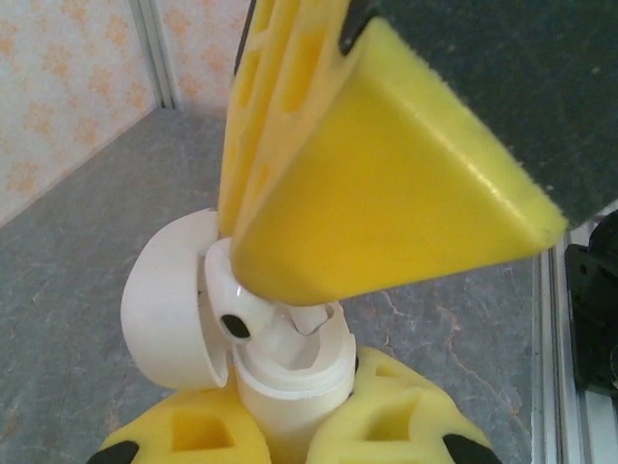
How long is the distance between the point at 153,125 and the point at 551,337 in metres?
0.724

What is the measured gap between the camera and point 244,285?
0.204 feet

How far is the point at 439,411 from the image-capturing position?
0.222 ft

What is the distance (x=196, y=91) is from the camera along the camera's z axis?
2.886 feet

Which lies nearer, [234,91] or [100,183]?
[234,91]

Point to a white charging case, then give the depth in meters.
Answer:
(294,394), 0.066 meters

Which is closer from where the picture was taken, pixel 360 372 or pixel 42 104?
pixel 360 372

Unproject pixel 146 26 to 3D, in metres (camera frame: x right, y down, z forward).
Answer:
(-0.303, -0.384, 0.787)

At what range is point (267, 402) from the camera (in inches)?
2.63

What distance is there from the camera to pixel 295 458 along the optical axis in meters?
0.073

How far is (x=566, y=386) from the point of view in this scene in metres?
0.434

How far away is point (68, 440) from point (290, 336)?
0.428 metres

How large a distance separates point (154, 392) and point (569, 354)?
420 mm

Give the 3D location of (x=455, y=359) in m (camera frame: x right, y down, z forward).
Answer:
(0.148, 0.129, 0.452)

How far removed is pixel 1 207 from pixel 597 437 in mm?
771

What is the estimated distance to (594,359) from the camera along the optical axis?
44.4 centimetres

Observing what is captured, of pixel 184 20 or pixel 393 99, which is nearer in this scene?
pixel 393 99

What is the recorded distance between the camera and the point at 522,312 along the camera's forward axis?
0.495 meters
